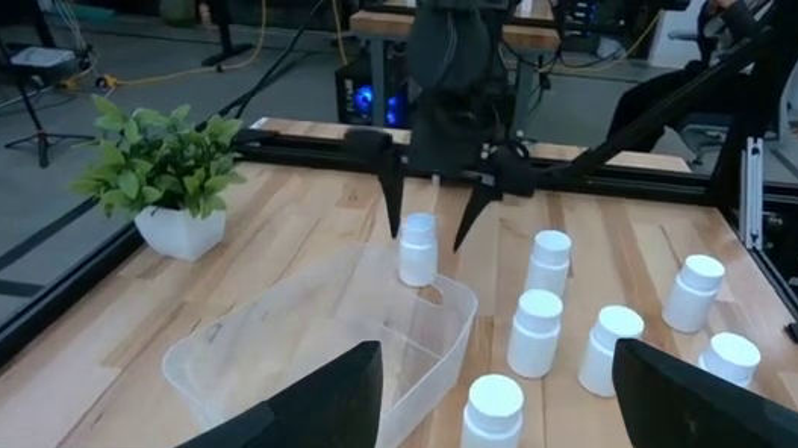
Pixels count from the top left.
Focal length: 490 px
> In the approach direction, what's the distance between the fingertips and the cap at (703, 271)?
approximately 0.335 m
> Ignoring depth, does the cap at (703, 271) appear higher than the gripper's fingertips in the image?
yes
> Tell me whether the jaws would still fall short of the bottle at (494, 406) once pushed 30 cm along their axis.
no
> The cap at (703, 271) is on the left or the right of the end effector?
right
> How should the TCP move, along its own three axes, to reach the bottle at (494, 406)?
0.012 m to the right, 0.128 m down, 0.169 m forward
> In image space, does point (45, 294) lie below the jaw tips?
no
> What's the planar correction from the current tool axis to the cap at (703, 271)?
0.216 m to the right, 0.095 m down
